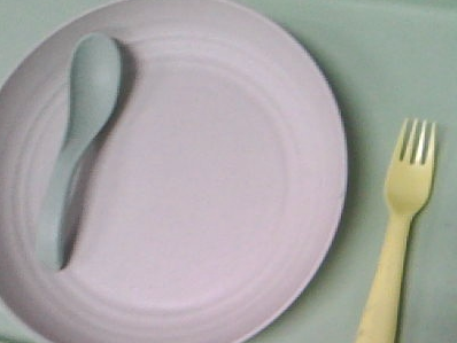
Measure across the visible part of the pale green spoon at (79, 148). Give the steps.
Physical span: about 14.6 cm
Edge pixels: (54, 270), (104, 34)
Span in the image = sqrt((104 - 54)^2 + (270 - 34)^2) = 241 px
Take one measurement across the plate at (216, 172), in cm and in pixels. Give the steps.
Physical span: about 21.9 cm
Edge pixels: (20, 319), (297, 42)
Span in the image = sqrt((297 - 20)^2 + (319 - 42)^2) = 392 px
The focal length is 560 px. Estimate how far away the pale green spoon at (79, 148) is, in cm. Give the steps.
Distance = focal length * physical span / span in the image = 560 * 14.6 / 241 = 33.9 cm
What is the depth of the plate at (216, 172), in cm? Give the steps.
Distance = focal length * physical span / span in the image = 560 * 21.9 / 392 = 31.3 cm
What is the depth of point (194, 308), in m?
0.329
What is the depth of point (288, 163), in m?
0.336
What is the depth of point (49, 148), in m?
0.365
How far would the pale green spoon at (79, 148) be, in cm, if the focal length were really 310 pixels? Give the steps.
Distance = focal length * physical span / span in the image = 310 * 14.6 / 241 = 18.8 cm
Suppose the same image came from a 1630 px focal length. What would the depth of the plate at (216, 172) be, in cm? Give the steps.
Distance = focal length * physical span / span in the image = 1630 * 21.9 / 392 = 91.1 cm
